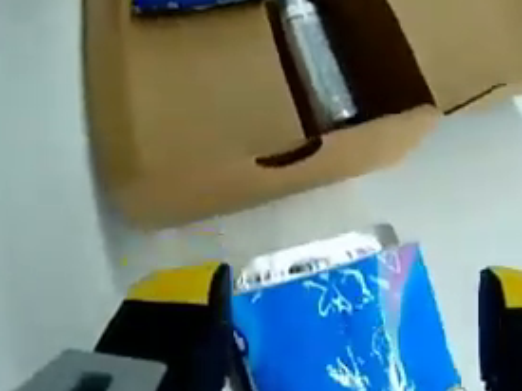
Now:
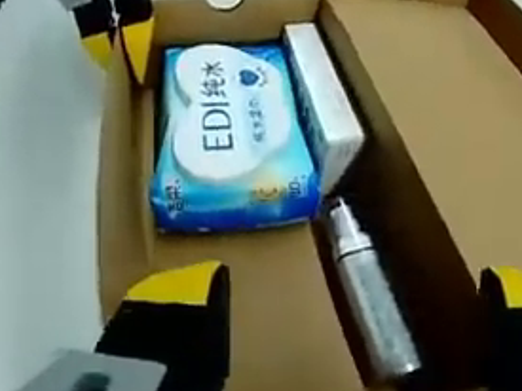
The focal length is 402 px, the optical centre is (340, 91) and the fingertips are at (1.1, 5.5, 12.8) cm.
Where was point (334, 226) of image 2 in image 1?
out of view
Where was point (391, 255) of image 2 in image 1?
[332, 17]
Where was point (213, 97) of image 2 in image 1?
out of view
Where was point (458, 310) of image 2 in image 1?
[393, 58]
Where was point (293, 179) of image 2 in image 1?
out of view
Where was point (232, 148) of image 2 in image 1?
out of view
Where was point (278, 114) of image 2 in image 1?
out of view
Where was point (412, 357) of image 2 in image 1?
[348, 105]
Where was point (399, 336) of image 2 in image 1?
[337, 87]
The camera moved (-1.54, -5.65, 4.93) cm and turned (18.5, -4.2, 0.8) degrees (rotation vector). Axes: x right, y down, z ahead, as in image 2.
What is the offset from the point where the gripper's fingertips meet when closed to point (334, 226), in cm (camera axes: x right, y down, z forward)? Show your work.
Same point in image 1: out of view, so can't triangulate
Depth: about 23.6 cm
Right of the camera: about -0.4 cm
Down from the camera: about 8.3 cm
Offset = (right, down, depth) - fingertips = (-0.4, 8.3, 23.6) - (1.1, 5.5, 12.8) = (-1.5, 2.8, 10.8) cm
Would the fingertips close on that exact spot? no
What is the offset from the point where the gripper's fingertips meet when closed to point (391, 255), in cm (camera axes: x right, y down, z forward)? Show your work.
Same point in image 1: (332, 17)
Lens distortion: too large to triangulate
Depth: about 21.5 cm
Right of the camera: about 2.9 cm
Down from the camera: about 9.4 cm
Offset = (right, down, depth) - fingertips = (2.9, 9.4, 21.5) - (1.1, 5.5, 12.8) = (1.8, 3.9, 8.7) cm
Would the fingertips close on that exact spot? no
